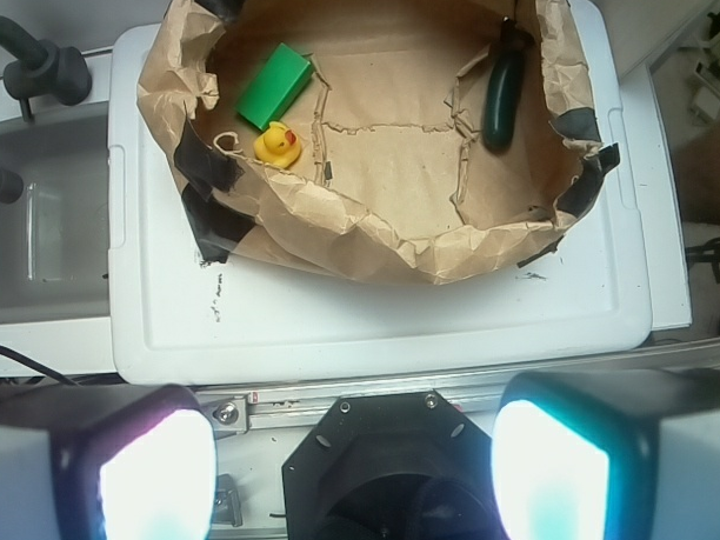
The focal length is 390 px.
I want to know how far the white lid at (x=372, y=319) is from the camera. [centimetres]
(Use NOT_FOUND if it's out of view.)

27.8

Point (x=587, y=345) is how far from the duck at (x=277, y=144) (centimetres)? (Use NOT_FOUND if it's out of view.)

26.5

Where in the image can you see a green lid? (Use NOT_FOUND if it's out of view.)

NOT_FOUND

